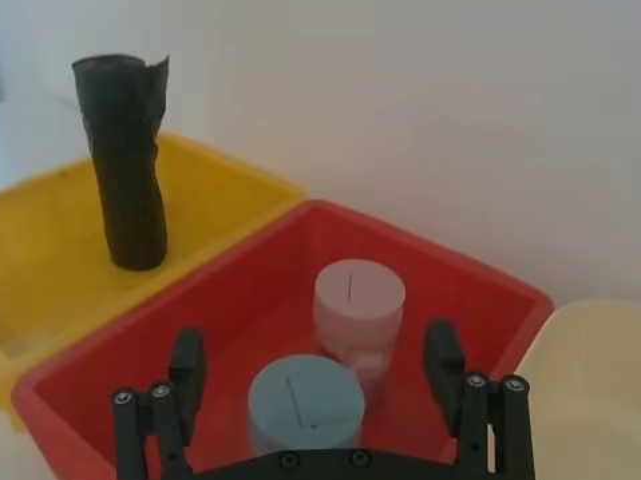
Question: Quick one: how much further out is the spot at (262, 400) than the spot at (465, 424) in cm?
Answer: 10 centimetres

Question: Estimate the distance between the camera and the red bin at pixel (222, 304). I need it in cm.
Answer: 35 centimetres

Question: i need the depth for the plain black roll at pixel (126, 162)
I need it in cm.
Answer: 39 centimetres

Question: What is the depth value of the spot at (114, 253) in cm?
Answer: 43 centimetres

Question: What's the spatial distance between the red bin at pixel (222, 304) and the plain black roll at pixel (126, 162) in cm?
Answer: 14 centimetres

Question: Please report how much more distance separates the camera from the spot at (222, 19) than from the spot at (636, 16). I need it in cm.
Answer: 20 centimetres

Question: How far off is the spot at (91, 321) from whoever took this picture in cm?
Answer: 28 centimetres

